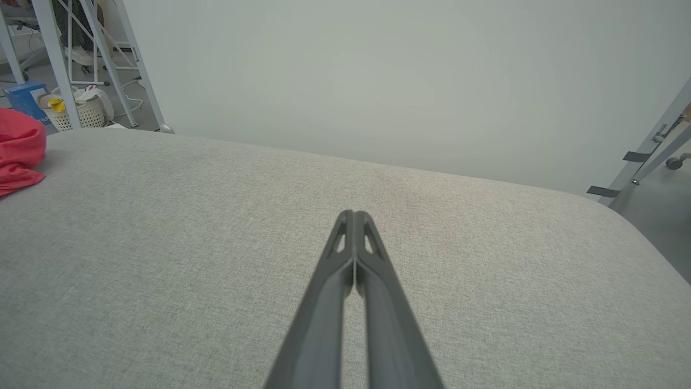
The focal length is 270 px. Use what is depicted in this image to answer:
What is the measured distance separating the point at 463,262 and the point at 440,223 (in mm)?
57

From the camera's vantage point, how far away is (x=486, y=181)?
405 millimetres

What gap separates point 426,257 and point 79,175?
1.495 ft

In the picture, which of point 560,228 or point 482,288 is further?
point 560,228

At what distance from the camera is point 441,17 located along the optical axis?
0.432 meters

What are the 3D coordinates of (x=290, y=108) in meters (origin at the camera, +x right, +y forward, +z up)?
(-0.123, 0.609, 0.193)

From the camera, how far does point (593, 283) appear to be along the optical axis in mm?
264

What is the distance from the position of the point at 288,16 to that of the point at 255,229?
1.415ft

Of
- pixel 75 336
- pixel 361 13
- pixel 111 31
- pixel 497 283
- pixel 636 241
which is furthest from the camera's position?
pixel 111 31

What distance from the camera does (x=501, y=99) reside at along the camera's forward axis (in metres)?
0.478

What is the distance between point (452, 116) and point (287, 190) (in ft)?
1.205

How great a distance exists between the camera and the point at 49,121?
1.219 meters

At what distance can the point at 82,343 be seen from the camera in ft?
0.619

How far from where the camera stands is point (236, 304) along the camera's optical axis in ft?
0.711

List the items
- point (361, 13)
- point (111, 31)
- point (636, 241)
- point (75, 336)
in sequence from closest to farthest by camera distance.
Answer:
1. point (75, 336)
2. point (636, 241)
3. point (361, 13)
4. point (111, 31)

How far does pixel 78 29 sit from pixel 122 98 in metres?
1.084

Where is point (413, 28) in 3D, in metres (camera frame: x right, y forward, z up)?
(0.120, 0.452, 0.284)

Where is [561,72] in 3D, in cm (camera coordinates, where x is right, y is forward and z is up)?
(36.2, 42.8, 20.1)

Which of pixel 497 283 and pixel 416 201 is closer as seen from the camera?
pixel 497 283

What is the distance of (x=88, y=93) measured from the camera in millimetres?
1135

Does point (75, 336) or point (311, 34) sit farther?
point (311, 34)

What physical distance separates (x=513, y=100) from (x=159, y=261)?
0.578m

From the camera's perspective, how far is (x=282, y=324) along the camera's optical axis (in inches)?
8.11
